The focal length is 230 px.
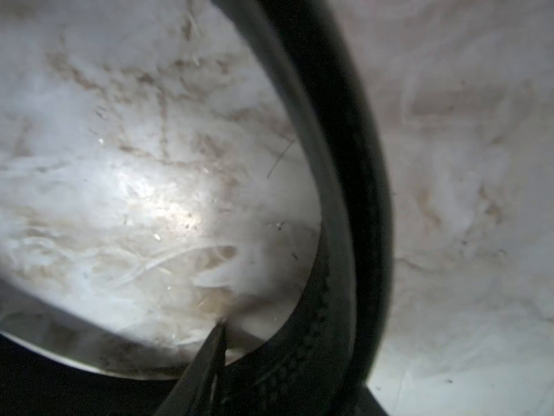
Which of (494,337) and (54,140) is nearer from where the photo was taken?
(54,140)

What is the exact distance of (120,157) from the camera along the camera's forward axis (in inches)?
2.66

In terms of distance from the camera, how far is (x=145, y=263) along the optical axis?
82 mm

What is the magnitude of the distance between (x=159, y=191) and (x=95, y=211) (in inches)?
0.91

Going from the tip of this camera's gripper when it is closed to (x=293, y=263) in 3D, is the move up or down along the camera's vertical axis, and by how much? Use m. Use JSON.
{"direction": "up", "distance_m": 0.032}

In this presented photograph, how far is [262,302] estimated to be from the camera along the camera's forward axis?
90 mm

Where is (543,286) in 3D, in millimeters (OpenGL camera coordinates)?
(101, -28, -90)

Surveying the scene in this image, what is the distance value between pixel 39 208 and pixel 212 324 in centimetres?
6.9

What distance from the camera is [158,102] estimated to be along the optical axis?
0.062m

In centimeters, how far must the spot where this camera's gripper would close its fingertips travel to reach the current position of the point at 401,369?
6.1

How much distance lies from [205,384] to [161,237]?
0.044 meters

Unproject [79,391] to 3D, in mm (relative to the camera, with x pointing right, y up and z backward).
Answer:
(-84, -73, -97)

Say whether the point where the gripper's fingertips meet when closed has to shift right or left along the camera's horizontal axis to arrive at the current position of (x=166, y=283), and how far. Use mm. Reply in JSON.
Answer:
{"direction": "left", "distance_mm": 39}

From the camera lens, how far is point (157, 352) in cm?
9.8

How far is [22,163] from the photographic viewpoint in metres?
0.067

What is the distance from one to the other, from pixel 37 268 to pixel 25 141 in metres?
0.043

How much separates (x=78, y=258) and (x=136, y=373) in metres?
0.058

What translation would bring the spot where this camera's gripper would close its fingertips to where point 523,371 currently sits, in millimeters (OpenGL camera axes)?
(113, -19, -13)

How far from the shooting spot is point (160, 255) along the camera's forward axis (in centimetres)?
8.0

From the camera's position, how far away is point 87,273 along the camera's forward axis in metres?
0.082

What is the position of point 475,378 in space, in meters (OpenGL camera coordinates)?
(0.092, -0.073, -0.109)

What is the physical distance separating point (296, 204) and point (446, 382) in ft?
0.365

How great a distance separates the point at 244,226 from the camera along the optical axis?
77 millimetres

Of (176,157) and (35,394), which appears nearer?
(176,157)

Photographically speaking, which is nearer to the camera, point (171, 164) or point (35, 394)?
point (171, 164)
